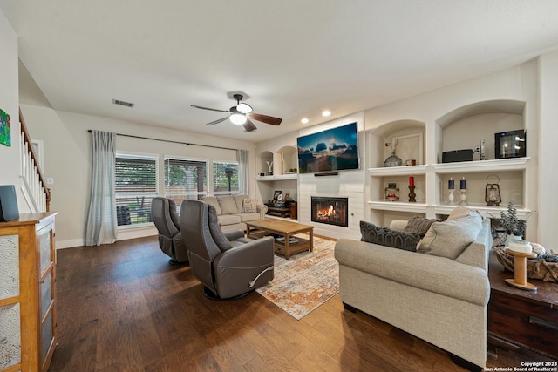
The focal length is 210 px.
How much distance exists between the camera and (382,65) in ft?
8.60

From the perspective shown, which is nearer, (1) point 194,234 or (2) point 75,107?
(1) point 194,234

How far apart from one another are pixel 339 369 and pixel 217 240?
4.67ft

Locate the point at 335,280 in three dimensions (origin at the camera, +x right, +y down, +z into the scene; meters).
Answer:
(0.71, 1.20, 2.63)

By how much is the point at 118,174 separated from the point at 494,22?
645 centimetres

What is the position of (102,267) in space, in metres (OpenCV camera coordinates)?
(-2.68, 1.23, 3.16)

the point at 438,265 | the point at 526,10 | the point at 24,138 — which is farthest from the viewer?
the point at 24,138

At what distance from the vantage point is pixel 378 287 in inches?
68.1

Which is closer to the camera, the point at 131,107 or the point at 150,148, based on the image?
the point at 131,107

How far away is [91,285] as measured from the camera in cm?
259

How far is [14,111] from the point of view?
6.16 ft

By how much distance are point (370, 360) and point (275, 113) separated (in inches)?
158

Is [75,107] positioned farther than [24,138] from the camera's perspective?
Yes

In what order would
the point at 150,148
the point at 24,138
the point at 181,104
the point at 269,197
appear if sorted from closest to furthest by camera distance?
the point at 24,138
the point at 181,104
the point at 150,148
the point at 269,197

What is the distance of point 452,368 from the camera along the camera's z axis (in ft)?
4.56

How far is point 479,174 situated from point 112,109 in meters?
6.70

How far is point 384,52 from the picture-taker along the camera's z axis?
236 cm

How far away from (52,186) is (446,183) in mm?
7460

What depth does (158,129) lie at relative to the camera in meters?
5.21

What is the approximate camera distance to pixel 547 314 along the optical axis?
1.25 meters

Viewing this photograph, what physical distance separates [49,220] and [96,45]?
1.90 metres

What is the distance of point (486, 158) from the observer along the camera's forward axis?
132 inches

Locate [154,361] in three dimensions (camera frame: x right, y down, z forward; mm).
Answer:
(-882, 1244, 1478)
